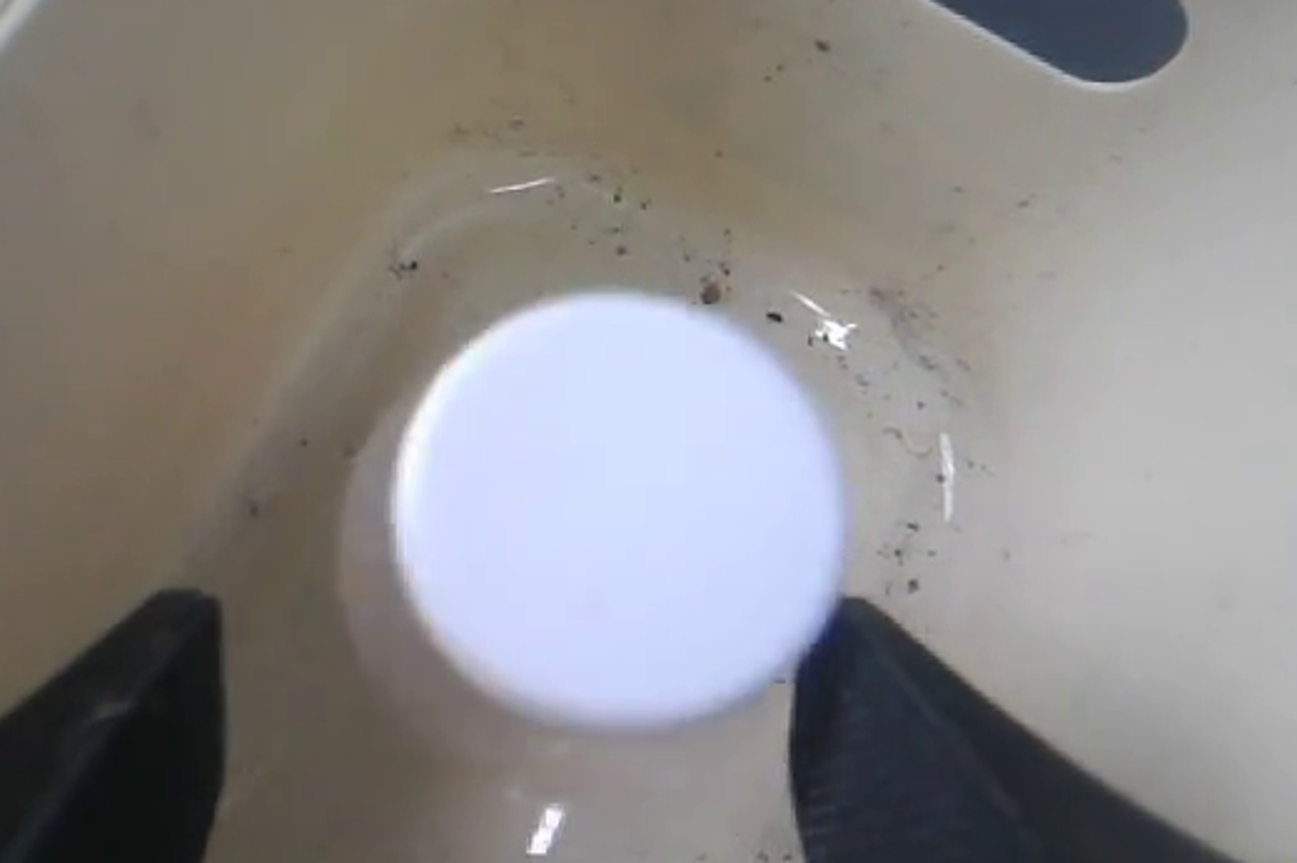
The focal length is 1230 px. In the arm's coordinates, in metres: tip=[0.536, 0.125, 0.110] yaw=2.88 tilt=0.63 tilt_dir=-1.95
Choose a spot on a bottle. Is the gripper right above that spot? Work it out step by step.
Bottle: pixel (614, 507)
Going straight down, the gripper lands at: (517, 678)
Gap right in the picture ≈ 0.006 m
Gap up in the picture ≈ 0.014 m
Picture right, in the arm's axes = (cos(yaw), sin(yaw)) = (cos(2.88), sin(2.88)) = (-0.966, 0.259)
Picture up, in the arm's axes = (-sin(yaw), cos(yaw)) = (-0.259, -0.966)
Move = gap right × picture right + gap up × picture up = 0.006 × (-0.966, 0.259) + 0.014 × (-0.259, -0.966) = (-0.009, -0.012) m
New position = tip + move = (0.536, 0.125) + (-0.009, -0.012) = (0.527, 0.113) m
Length of the move = √((-0.009)² + (-0.012)²) = 0.015 m
Lined up (within 0.02 m)? 0.015 < 0.02, so yes
